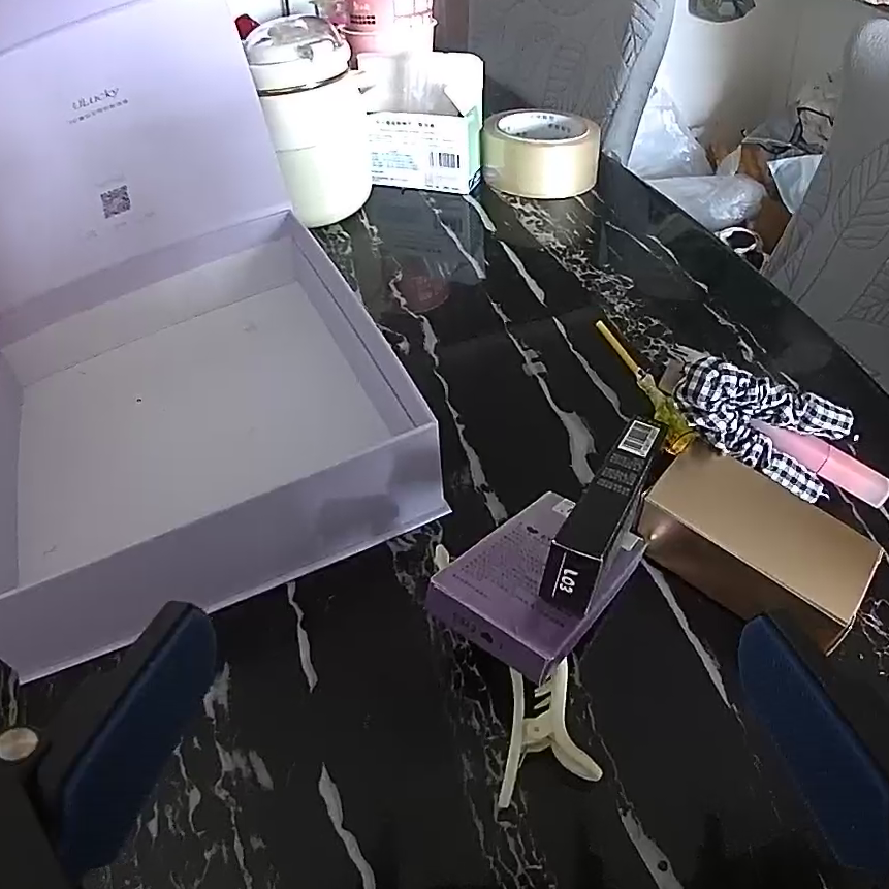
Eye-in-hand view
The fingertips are 11.9cm off the table.
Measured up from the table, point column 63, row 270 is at 6.8cm.
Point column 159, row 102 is 13.4cm above the table.
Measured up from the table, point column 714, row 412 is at 5.5cm.
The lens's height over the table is 23.7cm.
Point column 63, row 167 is 11.8cm above the table.
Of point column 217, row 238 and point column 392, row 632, point column 392, row 632 is lower.
